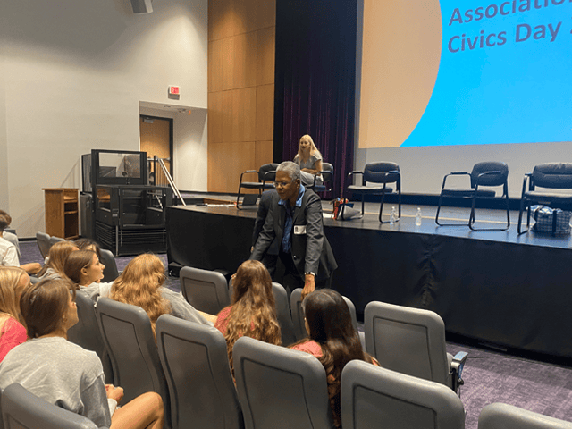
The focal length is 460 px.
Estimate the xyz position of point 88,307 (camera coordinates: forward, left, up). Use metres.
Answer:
(2.40, 1.03, -0.48)

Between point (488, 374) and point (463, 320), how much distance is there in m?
0.62

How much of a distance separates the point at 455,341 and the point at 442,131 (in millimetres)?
4169

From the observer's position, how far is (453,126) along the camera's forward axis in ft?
23.1

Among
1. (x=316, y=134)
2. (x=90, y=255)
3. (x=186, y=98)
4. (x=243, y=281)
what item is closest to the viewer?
(x=243, y=281)

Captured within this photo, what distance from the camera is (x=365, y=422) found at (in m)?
1.40

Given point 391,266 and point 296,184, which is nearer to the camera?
point 296,184

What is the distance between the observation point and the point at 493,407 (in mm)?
1086

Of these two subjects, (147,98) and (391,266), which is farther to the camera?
(147,98)

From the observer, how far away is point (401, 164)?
8.14m

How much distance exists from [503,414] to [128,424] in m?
1.29

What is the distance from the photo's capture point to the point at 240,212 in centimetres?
585

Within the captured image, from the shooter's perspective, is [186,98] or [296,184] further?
[186,98]

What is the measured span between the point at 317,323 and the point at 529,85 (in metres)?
6.01

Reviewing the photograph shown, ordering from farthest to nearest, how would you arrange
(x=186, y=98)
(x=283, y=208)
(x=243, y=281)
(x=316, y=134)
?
(x=186, y=98)
(x=316, y=134)
(x=283, y=208)
(x=243, y=281)

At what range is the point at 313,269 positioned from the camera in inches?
112

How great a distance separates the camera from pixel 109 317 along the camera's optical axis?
2.09m

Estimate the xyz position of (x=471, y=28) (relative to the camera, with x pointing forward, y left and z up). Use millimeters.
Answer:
(6672, -2693, 2706)

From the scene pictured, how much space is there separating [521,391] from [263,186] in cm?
433

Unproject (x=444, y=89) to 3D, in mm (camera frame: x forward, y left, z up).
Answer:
(7082, -2445, 1922)

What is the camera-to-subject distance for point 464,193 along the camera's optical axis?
4797 millimetres

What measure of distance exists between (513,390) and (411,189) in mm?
5438

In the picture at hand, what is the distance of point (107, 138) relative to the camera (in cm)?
1007
